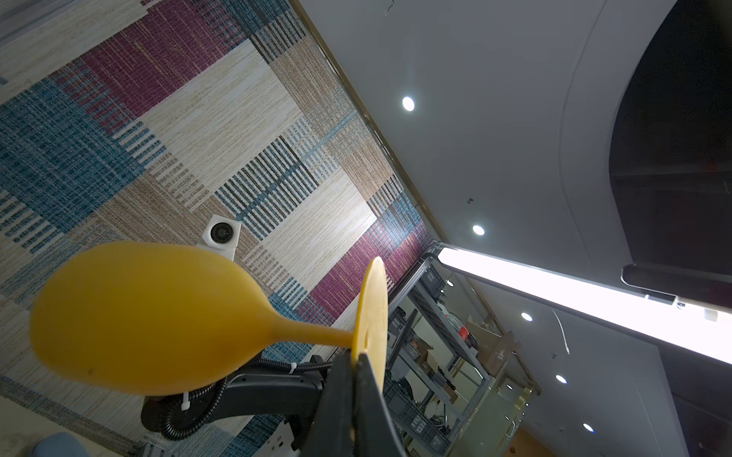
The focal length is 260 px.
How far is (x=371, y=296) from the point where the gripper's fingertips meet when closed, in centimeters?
3.0

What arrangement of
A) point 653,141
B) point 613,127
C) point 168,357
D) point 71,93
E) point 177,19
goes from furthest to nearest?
point 653,141 > point 613,127 > point 177,19 > point 71,93 > point 168,357

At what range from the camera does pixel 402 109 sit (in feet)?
7.72

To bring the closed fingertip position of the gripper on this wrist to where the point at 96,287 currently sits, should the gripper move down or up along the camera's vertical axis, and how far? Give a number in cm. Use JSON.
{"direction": "up", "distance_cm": 2.2}

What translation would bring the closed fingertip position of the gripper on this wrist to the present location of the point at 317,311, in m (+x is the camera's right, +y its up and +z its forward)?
(-0.102, -0.204, 0.680)

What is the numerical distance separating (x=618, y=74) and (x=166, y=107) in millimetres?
1760

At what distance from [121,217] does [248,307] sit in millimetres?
615

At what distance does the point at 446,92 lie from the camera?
187.3 cm

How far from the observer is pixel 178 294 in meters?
0.12

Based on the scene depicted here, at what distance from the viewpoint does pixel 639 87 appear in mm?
1200

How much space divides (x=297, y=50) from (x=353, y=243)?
1.693ft

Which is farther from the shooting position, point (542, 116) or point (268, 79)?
point (542, 116)

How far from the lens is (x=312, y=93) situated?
27.18 inches

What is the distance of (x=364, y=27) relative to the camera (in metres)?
2.02

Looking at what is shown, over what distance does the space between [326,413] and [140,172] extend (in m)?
0.69

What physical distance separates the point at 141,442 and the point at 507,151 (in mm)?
2245

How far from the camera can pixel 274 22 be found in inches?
25.12

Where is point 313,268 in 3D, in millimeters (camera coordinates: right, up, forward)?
(-112, -131, 752)

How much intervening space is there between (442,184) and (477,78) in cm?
118.2

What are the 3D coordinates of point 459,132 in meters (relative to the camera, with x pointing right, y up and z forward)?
(0.864, 0.663, 2.054)

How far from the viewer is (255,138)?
64.6 cm

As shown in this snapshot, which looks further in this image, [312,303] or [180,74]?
[312,303]

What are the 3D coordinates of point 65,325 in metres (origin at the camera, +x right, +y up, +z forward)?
(-0.123, -0.043, 0.110)

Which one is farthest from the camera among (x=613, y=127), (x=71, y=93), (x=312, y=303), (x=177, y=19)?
(x=613, y=127)

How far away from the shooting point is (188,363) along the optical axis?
0.389ft

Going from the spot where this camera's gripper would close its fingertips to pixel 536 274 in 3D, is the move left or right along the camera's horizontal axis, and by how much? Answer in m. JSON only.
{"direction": "right", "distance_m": 0.451}

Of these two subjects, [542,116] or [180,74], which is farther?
[542,116]
